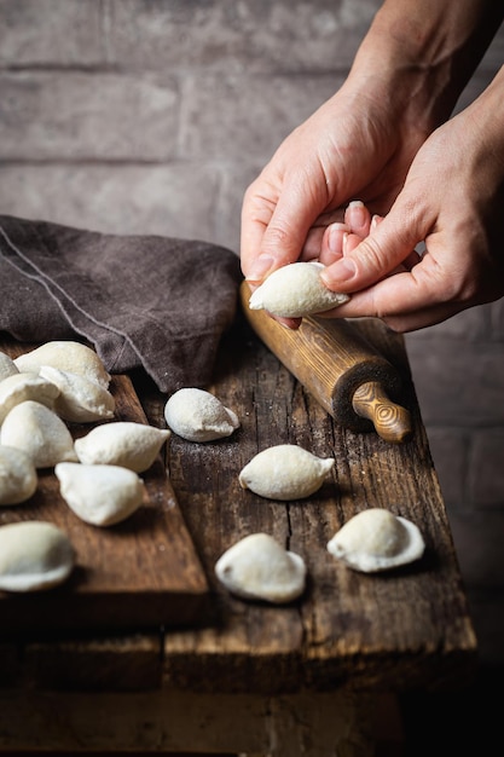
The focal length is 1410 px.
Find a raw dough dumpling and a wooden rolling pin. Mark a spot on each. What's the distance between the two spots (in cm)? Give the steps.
Raw dough dumpling: at (295, 292), depth: about 91.2 cm
Wooden rolling pin: at (337, 371), depth: about 93.8 cm
Gap in the image plane: about 5.9 cm
Depth gap = 93.8 - 91.2 = 2.6 cm
Distance = sqrt(gap in the image plane^2 + depth gap^2) = sqrt(5.9^2 + 2.6^2) = 6.4 cm
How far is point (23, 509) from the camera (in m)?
0.805
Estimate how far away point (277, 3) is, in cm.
136.2
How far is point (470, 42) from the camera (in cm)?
110.2
